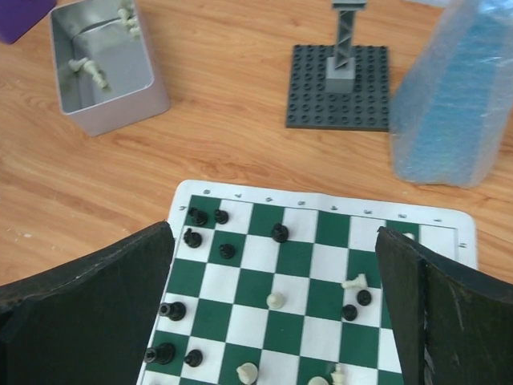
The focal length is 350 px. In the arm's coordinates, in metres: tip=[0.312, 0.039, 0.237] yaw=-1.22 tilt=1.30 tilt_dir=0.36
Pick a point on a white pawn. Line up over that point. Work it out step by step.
White pawn: at (246, 370)
Where the gripper would land: (291, 297)
Offset right in the image ≈ -0.043 m
Offset up in the image ≈ -0.067 m
Image right, in the arm's axes = (cos(yaw), sin(yaw)) = (cos(-1.22), sin(-1.22)) = (0.344, -0.939)
Image up, in the arm's axes = (-sin(yaw), cos(yaw)) = (0.939, 0.344)
Move = offset right * image right + offset up * image up = -0.043 * (0.344, -0.939) + (-0.067) * (0.939, 0.344) = (-0.078, 0.017) m
Goal = tip + move = (0.312, 0.039) + (-0.078, 0.017) = (0.234, 0.056) m
Length of the move = sqrt((-0.078)^2 + 0.017^2) = 0.080 m
Already lined up (within 0.02 m)? 0.080 >= 0.02, so no
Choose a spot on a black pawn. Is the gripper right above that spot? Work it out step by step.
Black pawn: at (194, 357)
Where the gripper would land: (291, 297)
Offset right in the image ≈ -0.094 m
Offset up in the image ≈ -0.056 m
Image right, in the arm's axes = (cos(yaw), sin(yaw)) = (cos(-1.22), sin(-1.22)) = (0.344, -0.939)
Image up, in the arm's axes = (-sin(yaw), cos(yaw)) = (0.939, 0.344)
Move = offset right * image right + offset up * image up = -0.094 * (0.344, -0.939) + (-0.056) * (0.939, 0.344) = (-0.085, 0.069) m
Goal = tip + move = (0.312, 0.039) + (-0.085, 0.069) = (0.227, 0.108) m
Length of the move = sqrt((-0.085)^2 + 0.069^2) = 0.109 m
Lined up (within 0.02 m)? 0.109 >= 0.02, so no
